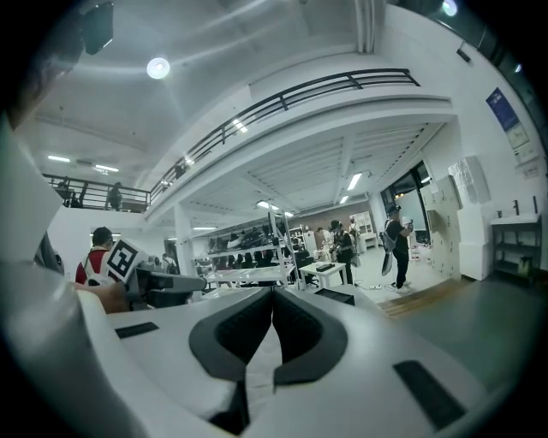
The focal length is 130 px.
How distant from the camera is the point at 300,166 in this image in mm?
2658

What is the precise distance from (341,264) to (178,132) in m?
5.757

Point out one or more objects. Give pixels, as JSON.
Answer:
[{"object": "hall", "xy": [395, 236]}]

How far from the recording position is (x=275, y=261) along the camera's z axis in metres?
2.448

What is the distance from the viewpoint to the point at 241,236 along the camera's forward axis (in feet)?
6.694

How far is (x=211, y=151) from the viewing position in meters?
2.466

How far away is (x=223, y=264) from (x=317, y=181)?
3364mm

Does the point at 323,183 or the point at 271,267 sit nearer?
the point at 271,267

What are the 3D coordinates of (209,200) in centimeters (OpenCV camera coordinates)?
(-188.2, -66.5, 348.1)

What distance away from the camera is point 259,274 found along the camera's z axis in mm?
1958

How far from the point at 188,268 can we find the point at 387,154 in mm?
5319

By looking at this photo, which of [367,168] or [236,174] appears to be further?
[367,168]

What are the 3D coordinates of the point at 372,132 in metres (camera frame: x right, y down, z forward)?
(1.747, -1.629, 1.686)

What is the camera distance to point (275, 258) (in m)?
2.441

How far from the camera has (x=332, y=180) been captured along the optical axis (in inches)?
146.49

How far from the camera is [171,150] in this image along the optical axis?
3.602m

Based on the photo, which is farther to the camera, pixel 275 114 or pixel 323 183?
pixel 323 183

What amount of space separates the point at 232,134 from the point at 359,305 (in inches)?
119.03
